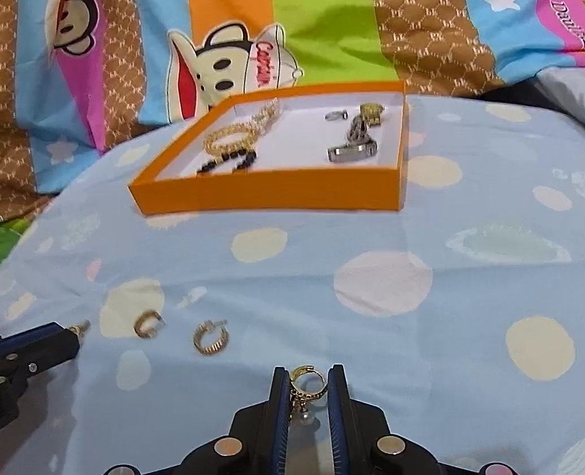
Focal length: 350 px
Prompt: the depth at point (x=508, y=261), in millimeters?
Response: 162 mm

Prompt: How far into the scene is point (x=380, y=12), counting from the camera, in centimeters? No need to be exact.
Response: 43 cm

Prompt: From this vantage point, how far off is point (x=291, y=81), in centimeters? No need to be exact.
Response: 49 cm

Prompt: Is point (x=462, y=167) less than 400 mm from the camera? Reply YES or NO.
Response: YES

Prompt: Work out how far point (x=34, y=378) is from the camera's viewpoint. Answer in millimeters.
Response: 173 mm

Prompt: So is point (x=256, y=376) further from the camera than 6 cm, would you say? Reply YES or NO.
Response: YES

